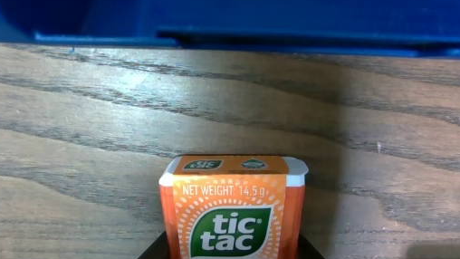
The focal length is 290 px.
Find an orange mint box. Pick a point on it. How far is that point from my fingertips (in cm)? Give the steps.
Where the fingertips would meet: at (228, 251), depth ≈ 9.6 cm
Orange mint box: at (232, 196), depth ≈ 7.5 cm
Ahead = object depth - fingertip depth = 7.5 - 9.6 = -2.1 cm
Right of the fingertips ≈ 0.1 cm
Down from the fingertips ≈ -2.2 cm
Straight-line distance = √(ahead² + right² + down²) = √((-2.1)² + 0.1² + (-2.2)²) = 3.0 cm
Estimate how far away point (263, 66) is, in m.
0.083
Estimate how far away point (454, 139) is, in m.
0.088
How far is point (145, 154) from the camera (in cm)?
9.0
